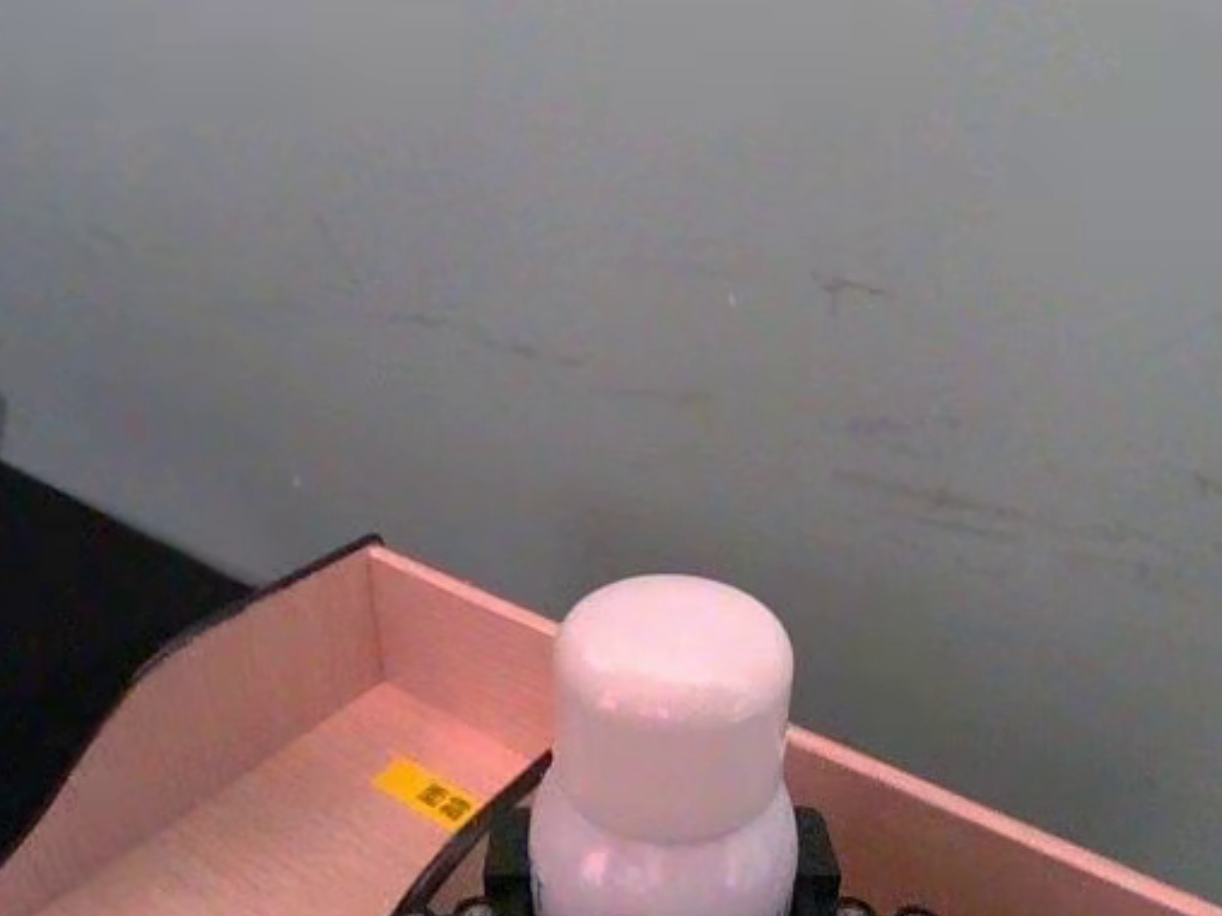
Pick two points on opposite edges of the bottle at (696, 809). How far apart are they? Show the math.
True size ≈ 3.9 cm
Endpoints: (535, 814), (792, 807)
Size in pixels = √((792 - 535)² + (814 - 807)²) = 257 px
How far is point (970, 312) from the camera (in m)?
0.261
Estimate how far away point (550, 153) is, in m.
0.316
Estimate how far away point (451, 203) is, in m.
0.349
